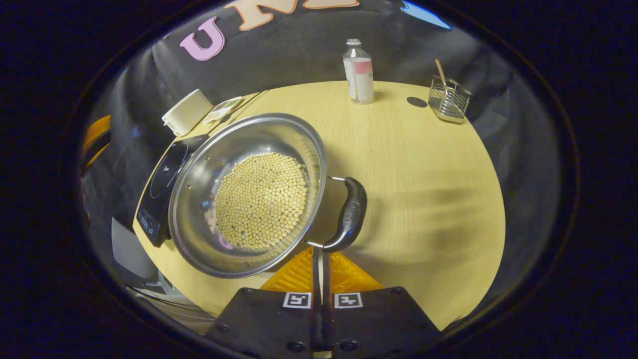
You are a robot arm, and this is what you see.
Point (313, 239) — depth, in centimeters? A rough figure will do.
20 cm
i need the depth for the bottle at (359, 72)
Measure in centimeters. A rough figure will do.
26 cm
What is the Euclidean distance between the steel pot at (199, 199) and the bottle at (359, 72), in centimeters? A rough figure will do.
44 cm
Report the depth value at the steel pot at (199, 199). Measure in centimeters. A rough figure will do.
24 cm
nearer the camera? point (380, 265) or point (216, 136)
Point (380, 265)
